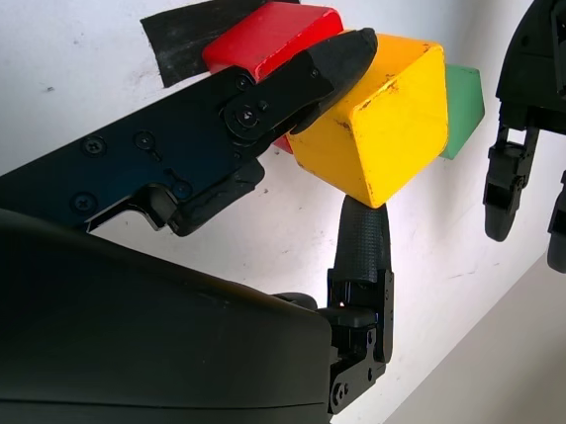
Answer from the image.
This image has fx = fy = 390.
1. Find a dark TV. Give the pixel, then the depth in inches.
I can't answer that: there isn't a dark TV in the photo.
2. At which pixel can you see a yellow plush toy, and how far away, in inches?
I can't tell, because I don't see any yellow plush toy.
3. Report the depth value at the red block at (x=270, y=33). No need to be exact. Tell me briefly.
The distance from the camera to the red block at (x=270, y=33) is 7 inches.
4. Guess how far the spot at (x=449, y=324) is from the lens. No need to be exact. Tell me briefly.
Seen from the camera, the spot at (x=449, y=324) lies at a depth of 23 inches.
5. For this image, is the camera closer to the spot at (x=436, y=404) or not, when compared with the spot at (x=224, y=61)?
No.
